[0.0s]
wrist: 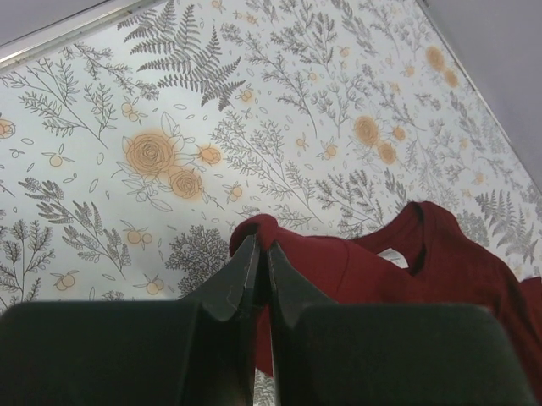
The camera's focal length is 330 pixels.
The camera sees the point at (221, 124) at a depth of 34.0 cm.
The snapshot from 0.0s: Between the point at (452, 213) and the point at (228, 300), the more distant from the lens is the point at (452, 213).
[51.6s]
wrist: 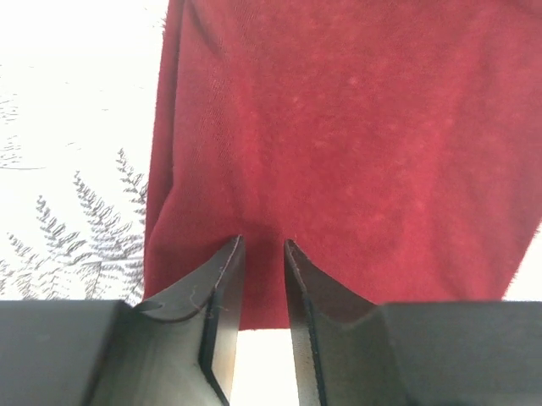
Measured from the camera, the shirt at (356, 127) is 15.0 cm away.
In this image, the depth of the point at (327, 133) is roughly 14.9 cm.
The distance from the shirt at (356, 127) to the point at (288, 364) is 14.8 cm.
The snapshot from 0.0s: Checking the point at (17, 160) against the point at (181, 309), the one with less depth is the point at (181, 309).
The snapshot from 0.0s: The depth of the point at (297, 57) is 39.4 cm.
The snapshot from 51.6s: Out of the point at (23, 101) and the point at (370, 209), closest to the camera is the point at (23, 101).
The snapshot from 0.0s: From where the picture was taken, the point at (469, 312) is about 3.3 cm away.
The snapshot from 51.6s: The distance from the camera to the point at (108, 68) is 12.1 cm.
